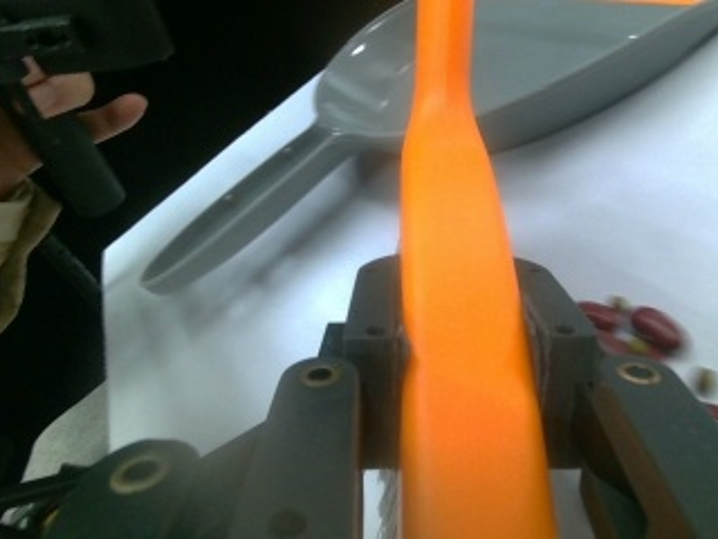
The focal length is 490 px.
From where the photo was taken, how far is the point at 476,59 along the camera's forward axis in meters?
0.25

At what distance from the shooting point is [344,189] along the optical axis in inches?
9.69

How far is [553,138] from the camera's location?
0.18m

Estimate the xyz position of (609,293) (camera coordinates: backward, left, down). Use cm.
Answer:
(-13.2, -7.1, 0.7)

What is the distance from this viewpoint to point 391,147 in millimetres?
204

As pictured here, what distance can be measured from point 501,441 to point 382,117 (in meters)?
0.21

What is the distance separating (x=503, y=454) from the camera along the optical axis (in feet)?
0.21

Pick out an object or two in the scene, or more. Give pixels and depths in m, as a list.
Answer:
- handle [458,279]: 0.083 m

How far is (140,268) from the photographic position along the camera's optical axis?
1.058ft

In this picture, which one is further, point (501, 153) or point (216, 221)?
point (216, 221)

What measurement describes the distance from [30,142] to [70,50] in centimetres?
8.8

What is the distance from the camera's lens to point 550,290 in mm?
85

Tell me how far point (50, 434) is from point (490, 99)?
1.88m

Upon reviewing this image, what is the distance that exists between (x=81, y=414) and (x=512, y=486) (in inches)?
73.18

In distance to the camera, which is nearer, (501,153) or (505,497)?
(505,497)

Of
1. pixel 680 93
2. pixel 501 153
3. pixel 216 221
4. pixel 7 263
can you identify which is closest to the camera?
pixel 680 93

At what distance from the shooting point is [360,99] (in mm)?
255

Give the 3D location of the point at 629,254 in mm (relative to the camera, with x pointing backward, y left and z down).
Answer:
(-136, -79, -4)
